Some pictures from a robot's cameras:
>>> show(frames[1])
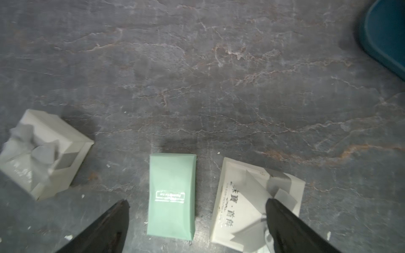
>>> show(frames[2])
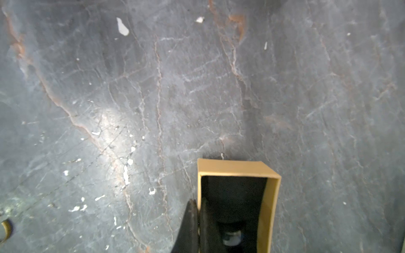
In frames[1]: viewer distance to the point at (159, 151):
0.186 m.
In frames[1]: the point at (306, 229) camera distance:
0.067 m.
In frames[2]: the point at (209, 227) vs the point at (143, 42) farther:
The point at (143, 42).
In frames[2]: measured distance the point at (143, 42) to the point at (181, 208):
0.121 m.
